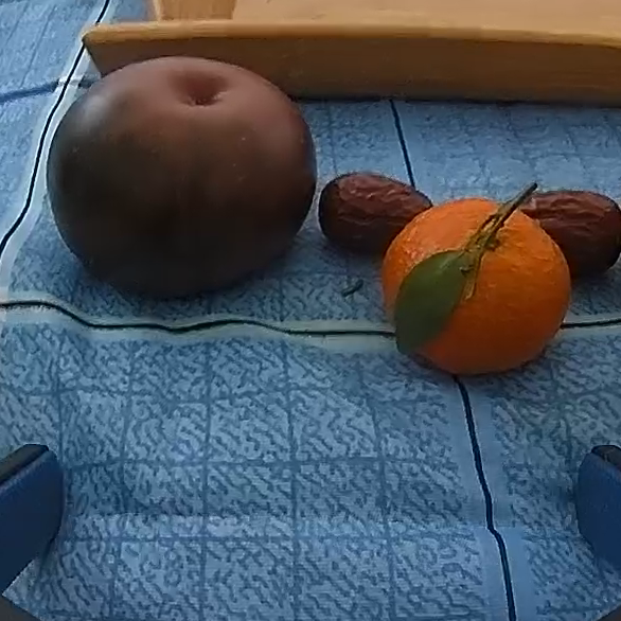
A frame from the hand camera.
Would a person facing the camera need to reach to their left to get the dark red apple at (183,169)? No.
If you kept only the pixel columns with index above width / 2, would the dark red apple still be visible? No.
